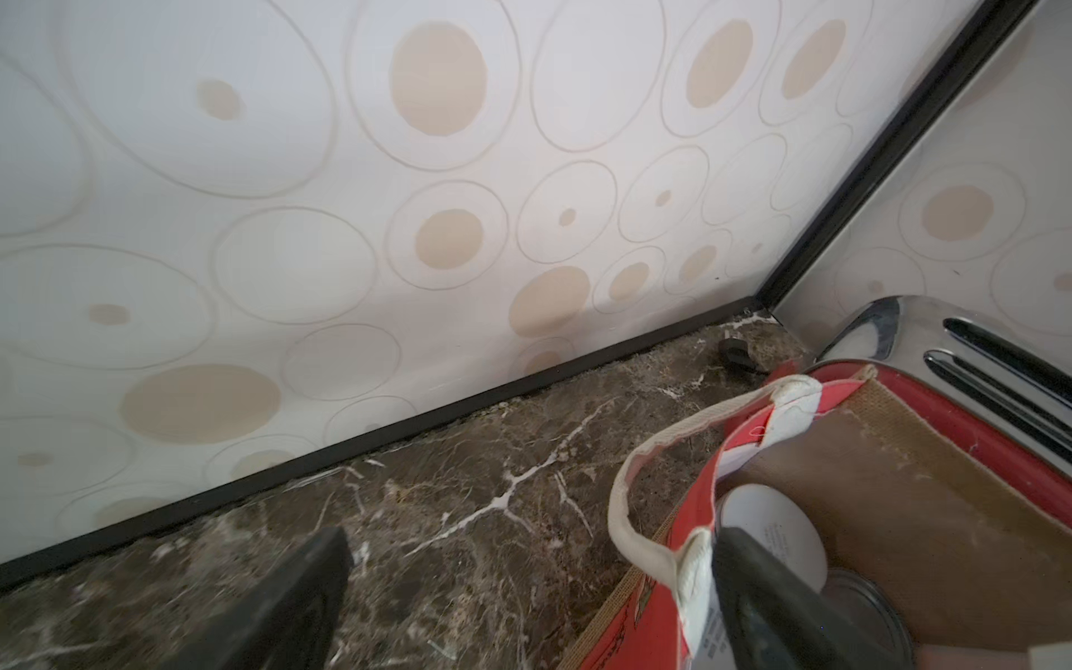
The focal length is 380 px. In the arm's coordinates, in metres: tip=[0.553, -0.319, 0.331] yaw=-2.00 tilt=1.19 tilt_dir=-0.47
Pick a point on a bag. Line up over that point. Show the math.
Bag: pixel (917, 520)
Spot straight below the gripper: (496, 642)
Offset right in the picture ≈ 0.292 m
Offset up in the picture ≈ 0.054 m
Picture right, in the arm's axes = (cos(yaw), sin(yaw)) = (cos(-2.00), sin(-2.00)) = (-0.416, -0.909)
Picture up, in the arm's axes = (-sin(yaw), cos(yaw)) = (0.909, -0.416)
Move = offset right · picture right + offset up · picture up = 0.292 · (-0.416, -0.909) + 0.054 · (0.909, -0.416) = (-0.072, -0.288) m
New position = tip + move = (0.553, -0.319) + (-0.072, -0.288) = (0.481, -0.607) m
Length of the move = √((-0.072)² + (-0.288)²) = 0.297 m
Lined up before moving (within 0.02 m)? 0.297 ≥ 0.02, so no
